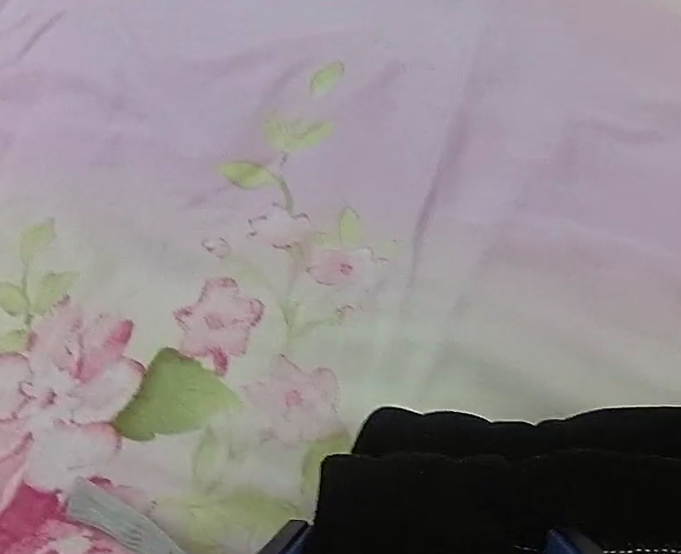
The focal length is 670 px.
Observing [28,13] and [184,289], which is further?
[28,13]

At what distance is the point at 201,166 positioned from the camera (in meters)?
0.292

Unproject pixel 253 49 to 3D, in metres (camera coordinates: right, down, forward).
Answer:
(-0.049, -0.122, 0.341)

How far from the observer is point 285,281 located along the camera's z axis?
9.95 inches

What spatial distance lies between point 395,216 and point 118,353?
12.1 centimetres

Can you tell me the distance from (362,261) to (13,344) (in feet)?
0.474

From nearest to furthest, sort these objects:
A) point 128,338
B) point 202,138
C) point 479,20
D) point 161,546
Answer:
point 161,546, point 128,338, point 202,138, point 479,20

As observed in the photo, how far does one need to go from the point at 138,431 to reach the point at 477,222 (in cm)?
15.3

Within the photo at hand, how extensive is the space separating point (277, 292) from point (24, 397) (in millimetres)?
106

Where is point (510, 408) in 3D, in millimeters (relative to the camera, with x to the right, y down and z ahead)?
(58, 44, 218)

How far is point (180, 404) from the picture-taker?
0.737 ft

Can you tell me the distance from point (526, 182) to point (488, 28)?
0.400ft

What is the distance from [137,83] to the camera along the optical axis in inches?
13.06

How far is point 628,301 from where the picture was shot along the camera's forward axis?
0.788ft

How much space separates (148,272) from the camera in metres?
0.260

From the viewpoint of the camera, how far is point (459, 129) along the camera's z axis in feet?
0.977

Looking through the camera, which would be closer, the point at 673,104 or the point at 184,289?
the point at 184,289

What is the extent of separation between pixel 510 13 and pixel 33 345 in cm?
30.4

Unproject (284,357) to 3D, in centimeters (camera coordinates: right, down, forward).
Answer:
(-2.0, 2.8, 23.3)

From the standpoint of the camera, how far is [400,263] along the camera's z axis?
25.4 centimetres

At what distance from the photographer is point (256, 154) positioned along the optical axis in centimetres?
29.4

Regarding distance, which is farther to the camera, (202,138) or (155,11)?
(155,11)

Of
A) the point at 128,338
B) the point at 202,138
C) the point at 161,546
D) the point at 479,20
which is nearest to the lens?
the point at 161,546
